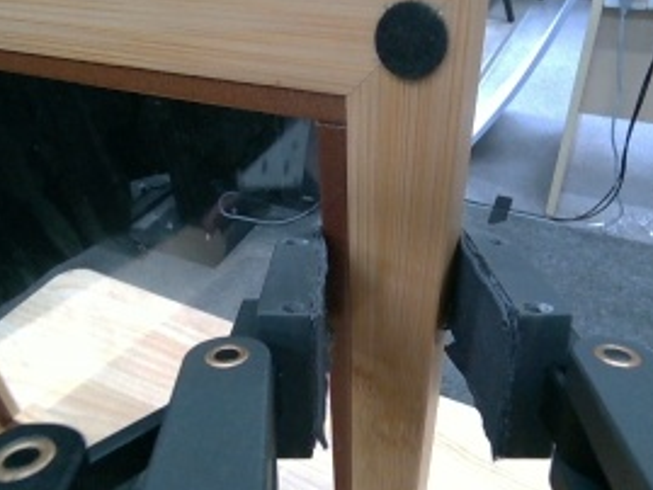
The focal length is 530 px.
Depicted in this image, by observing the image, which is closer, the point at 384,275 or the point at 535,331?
the point at 535,331

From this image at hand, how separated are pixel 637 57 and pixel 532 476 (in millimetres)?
1194

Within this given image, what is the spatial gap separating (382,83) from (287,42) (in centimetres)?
1.6

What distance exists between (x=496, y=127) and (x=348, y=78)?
2035mm

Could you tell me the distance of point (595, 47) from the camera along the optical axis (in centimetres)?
120.6

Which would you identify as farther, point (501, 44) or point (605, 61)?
point (501, 44)

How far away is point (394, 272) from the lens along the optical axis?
9.2 centimetres

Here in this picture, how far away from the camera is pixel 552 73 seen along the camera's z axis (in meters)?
2.269

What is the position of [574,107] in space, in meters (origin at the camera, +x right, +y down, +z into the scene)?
(0.644, -0.356, 1.336)

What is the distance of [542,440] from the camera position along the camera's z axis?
7.8cm

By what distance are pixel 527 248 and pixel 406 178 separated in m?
1.472

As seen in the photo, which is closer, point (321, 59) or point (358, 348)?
point (321, 59)

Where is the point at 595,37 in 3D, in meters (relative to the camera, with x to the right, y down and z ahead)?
(0.629, -0.484, 1.191)

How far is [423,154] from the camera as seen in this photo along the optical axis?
0.081 meters

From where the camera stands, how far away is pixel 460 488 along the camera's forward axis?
312mm

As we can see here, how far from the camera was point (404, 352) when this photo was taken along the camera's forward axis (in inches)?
3.95

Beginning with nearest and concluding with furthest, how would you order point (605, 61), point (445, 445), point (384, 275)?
point (384, 275)
point (445, 445)
point (605, 61)

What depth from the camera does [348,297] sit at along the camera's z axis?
98 millimetres

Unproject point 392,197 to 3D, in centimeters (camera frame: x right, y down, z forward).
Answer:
(1.1, -0.8, 8.6)

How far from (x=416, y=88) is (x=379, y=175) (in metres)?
0.015

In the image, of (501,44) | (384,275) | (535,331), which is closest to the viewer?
(535,331)

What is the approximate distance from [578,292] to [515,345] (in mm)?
1381

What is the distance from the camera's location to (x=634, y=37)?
1.152 m
